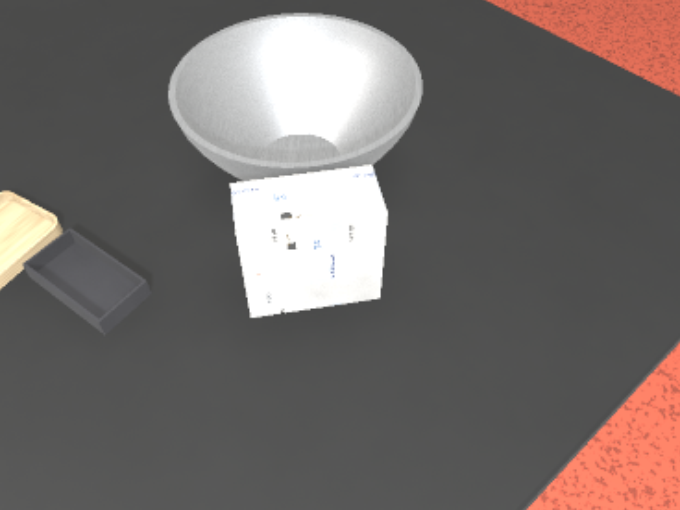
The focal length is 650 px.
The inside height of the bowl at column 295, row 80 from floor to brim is 6.8 centimeters.
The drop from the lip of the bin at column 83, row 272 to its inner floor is 1.1 centimeters.
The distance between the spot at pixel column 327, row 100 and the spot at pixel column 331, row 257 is 16.6 centimeters.
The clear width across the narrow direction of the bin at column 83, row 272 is 3.3 centimeters.
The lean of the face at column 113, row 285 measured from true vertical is 89°.
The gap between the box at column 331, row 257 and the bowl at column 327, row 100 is 0.9 centimeters.
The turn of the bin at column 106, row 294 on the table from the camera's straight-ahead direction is 54°.
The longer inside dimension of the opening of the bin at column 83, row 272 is 6.7 centimeters.
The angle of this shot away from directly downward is 39°.
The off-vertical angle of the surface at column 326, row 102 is 41°.
